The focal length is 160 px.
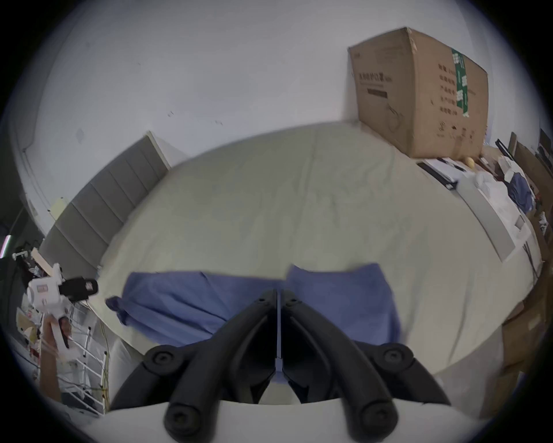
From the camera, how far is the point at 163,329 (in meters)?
0.223

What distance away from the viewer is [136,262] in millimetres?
418

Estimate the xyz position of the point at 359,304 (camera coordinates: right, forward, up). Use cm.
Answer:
(12.6, 20.9, -12.6)

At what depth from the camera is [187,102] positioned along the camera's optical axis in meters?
0.812

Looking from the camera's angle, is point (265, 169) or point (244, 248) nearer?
point (244, 248)

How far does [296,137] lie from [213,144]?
0.642 metres

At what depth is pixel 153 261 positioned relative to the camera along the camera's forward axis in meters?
0.398

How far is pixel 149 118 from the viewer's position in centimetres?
84.0

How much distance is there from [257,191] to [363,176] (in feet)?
1.041

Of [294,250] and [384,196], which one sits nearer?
[294,250]

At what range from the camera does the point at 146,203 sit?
0.751 m

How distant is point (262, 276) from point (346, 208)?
9.31 inches

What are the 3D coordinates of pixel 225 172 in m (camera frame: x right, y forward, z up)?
(-0.222, 0.670, 0.215)

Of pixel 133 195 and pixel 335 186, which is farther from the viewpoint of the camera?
pixel 133 195

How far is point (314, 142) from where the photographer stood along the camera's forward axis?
661 mm

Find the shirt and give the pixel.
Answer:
(185, 300)

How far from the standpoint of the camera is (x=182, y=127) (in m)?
0.941

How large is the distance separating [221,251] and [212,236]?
0.067m
